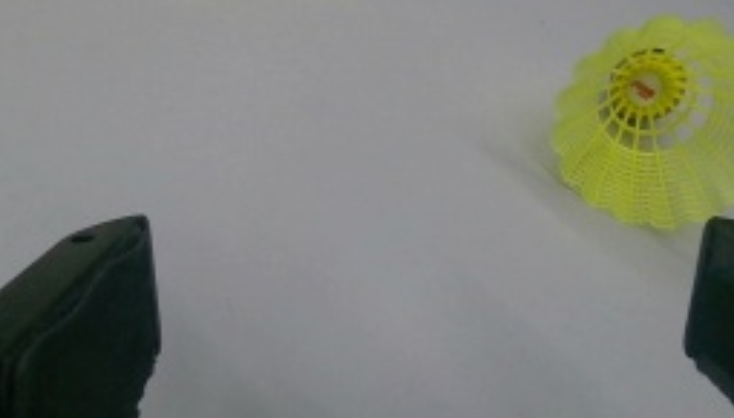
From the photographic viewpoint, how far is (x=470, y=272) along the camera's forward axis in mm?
172

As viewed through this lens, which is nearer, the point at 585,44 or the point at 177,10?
the point at 177,10

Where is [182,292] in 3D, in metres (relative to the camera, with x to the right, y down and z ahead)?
(-0.042, 0.019, 0.144)

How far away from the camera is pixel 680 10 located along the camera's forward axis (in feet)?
1.10

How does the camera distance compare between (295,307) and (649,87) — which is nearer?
(295,307)

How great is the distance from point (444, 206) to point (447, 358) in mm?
51

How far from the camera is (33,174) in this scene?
15.4 cm

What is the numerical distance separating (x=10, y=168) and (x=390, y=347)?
0.338 feet

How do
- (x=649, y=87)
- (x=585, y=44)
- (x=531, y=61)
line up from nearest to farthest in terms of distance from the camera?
1. (x=649, y=87)
2. (x=531, y=61)
3. (x=585, y=44)

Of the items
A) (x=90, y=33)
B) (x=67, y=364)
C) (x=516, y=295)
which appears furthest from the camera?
(x=90, y=33)

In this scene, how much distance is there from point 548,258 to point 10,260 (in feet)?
0.46

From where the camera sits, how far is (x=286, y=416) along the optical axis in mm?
132

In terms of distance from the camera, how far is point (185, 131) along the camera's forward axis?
0.18 meters

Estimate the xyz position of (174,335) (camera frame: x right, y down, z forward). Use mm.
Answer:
(-42, 28, 136)

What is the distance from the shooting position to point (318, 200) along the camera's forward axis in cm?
17.4

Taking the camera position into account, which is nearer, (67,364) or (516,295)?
(67,364)

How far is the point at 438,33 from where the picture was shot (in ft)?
0.83

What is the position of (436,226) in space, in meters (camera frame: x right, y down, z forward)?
(0.020, 0.005, 0.180)

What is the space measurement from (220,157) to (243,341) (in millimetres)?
58

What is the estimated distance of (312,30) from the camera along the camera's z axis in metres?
0.23

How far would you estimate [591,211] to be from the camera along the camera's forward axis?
20.3 cm

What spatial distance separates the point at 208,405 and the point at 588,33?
24.1cm

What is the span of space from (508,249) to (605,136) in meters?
0.07
